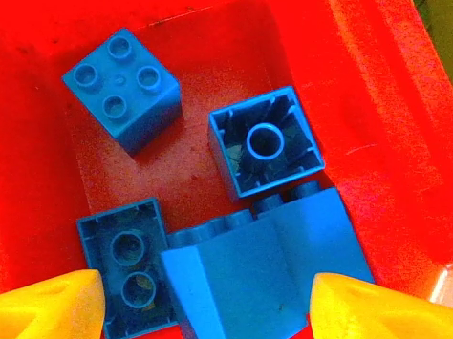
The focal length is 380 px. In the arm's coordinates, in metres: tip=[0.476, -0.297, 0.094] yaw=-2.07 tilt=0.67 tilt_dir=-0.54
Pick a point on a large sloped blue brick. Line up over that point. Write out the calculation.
Large sloped blue brick: pixel (263, 289)
Going straight down, the gripper lands at: (204, 282)
Error right in the image ≈ 0.019 m
Error up in the image ≈ -0.003 m
Image right, in the arm's axes = (cos(yaw), sin(yaw)) = (cos(-2.07), sin(-2.07)) = (-0.479, -0.878)
Image up, in the arm's axes = (-sin(yaw), cos(yaw)) = (0.878, -0.479)
Move = error right * image right + error up * image up = 0.019 * (-0.479, -0.878) + (-0.003) * (0.878, -0.479) = (-0.012, -0.015) m
Target = tip + move = (0.476, -0.297) + (-0.012, -0.015) = (0.464, -0.312) m
Distance to move = sqrt((-0.012)^2 + (-0.015)^2) = 0.019 m
Already lined up (within 0.02 m)? 0.019 < 0.02, so yes
